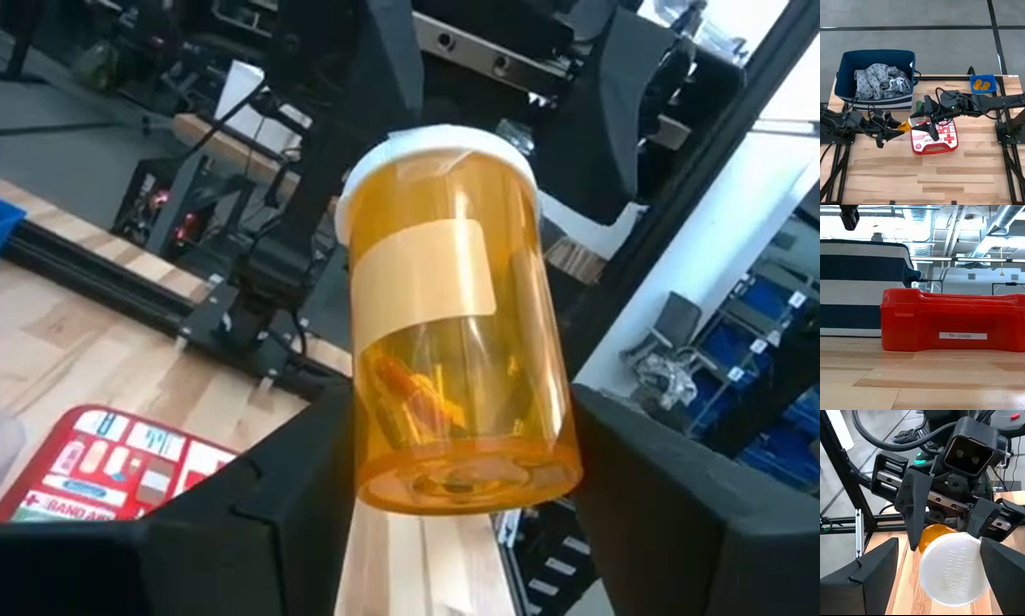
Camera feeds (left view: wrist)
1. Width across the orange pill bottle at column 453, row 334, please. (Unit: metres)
It's about 0.037 metres across.
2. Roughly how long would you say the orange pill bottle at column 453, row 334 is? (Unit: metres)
Looks like 0.076 metres.
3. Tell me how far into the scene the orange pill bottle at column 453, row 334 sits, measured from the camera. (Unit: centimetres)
Its depth is about 9.2 centimetres.
